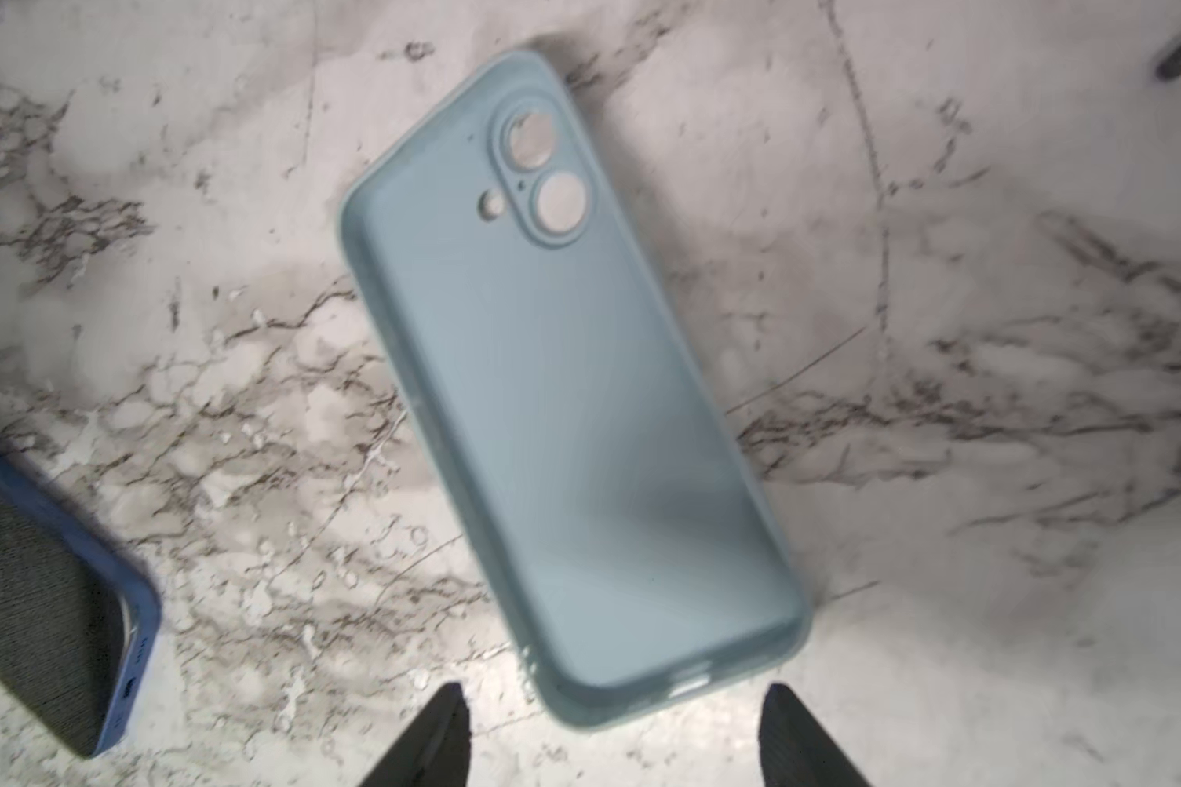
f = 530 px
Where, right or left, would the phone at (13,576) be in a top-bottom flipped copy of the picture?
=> left
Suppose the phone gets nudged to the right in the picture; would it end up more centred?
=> yes
